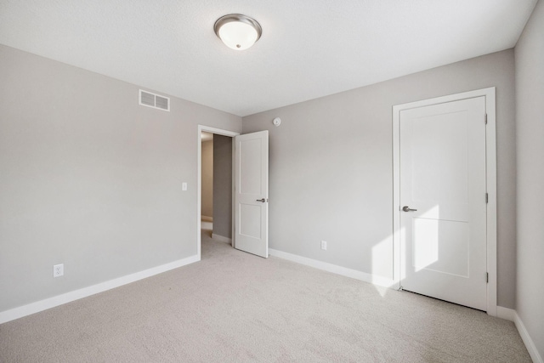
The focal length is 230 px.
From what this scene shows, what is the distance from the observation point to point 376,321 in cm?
207

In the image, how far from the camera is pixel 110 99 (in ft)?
8.83

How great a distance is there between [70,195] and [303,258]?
3.01 m

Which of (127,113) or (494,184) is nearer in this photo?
(494,184)

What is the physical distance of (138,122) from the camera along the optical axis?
2938 millimetres

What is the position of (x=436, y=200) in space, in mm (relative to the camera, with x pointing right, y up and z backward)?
(1751, -199, -2428)

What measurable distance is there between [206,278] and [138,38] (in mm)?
2695

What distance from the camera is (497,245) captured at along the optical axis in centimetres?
213

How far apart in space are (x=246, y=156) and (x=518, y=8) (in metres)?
3.36

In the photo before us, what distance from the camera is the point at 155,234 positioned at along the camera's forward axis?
122 inches

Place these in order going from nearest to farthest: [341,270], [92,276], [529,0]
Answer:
[529,0] → [92,276] → [341,270]

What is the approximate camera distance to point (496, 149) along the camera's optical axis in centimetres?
213

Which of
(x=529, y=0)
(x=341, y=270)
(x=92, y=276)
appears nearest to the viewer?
(x=529, y=0)

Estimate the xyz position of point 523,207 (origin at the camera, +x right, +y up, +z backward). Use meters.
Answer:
(2.06, -0.22, -1.87)

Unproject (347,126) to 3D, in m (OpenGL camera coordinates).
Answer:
(1.01, 0.75, -3.08)

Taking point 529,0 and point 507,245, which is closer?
point 529,0

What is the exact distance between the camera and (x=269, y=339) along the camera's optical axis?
5.99 ft

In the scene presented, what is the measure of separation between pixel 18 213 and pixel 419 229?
13.2ft

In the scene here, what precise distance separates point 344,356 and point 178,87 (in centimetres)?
334

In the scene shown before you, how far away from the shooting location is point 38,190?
2209mm

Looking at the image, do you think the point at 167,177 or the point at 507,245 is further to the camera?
the point at 167,177

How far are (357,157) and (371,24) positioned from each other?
5.09 feet

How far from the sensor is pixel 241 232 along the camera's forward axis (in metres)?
4.14
